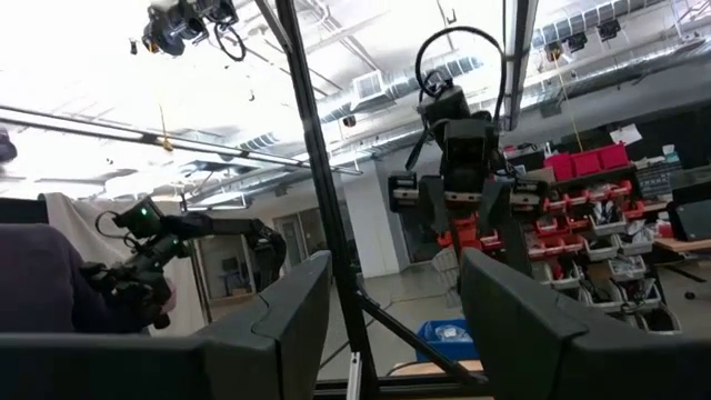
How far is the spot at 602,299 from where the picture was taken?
approx. 199 centimeters
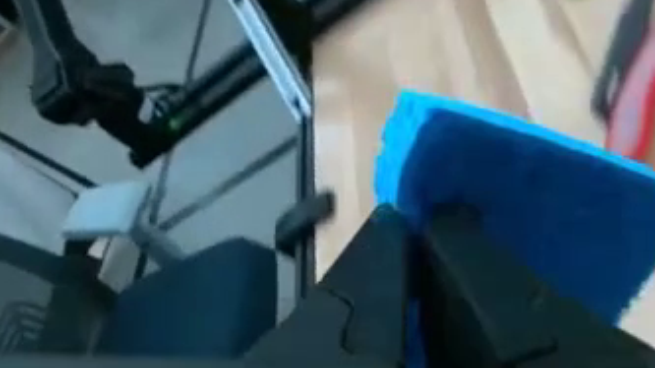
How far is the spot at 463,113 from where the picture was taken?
approx. 10 centimeters
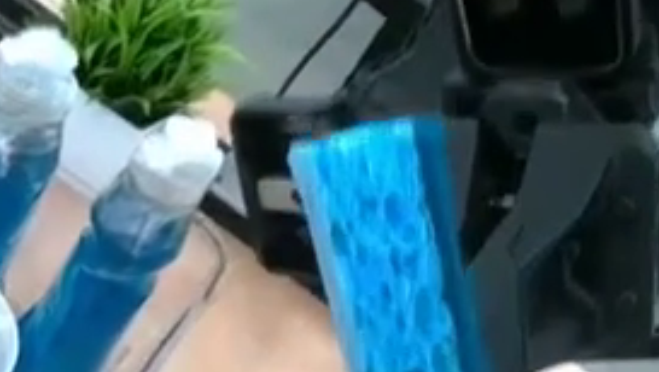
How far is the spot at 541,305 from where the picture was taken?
approx. 17 centimeters
